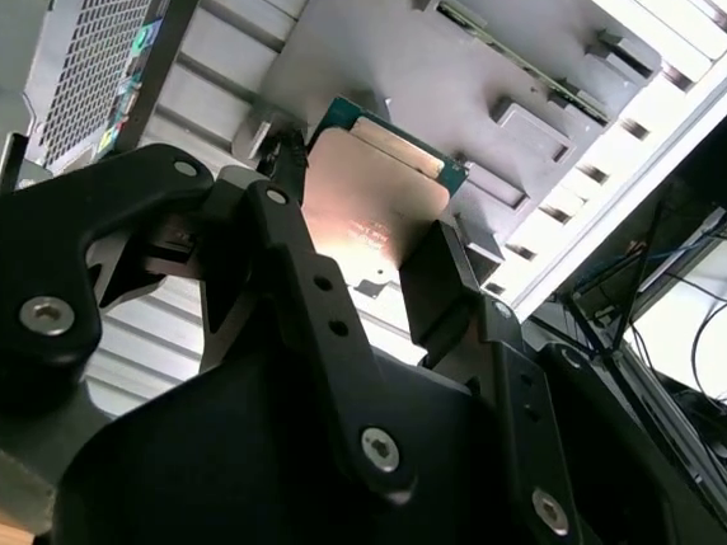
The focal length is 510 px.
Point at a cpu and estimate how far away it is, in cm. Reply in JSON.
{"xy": [381, 197], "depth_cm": 15.0}
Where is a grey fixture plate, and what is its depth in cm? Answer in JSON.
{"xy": [379, 10], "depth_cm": 31.2}
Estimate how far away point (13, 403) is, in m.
0.06
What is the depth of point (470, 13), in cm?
29.1
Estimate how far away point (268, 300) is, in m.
0.09
